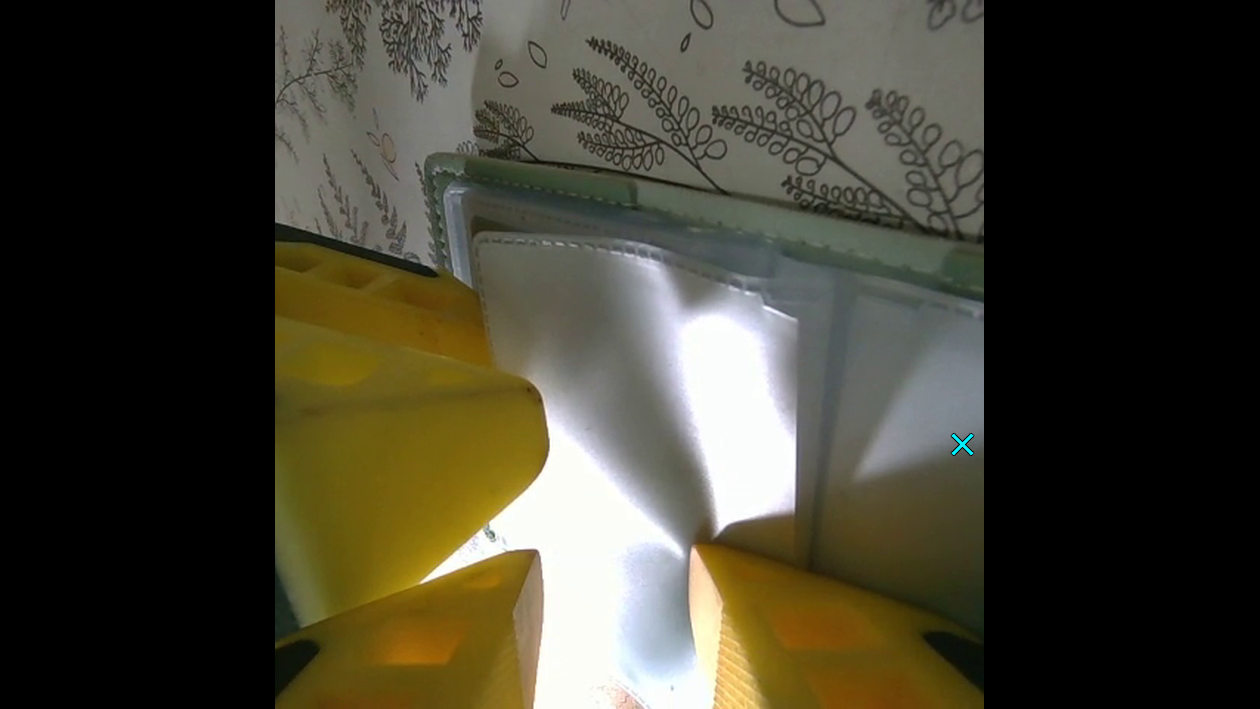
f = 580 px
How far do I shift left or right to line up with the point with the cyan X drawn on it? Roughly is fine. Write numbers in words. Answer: four centimetres right
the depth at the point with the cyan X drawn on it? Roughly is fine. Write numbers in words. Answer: six centimetres
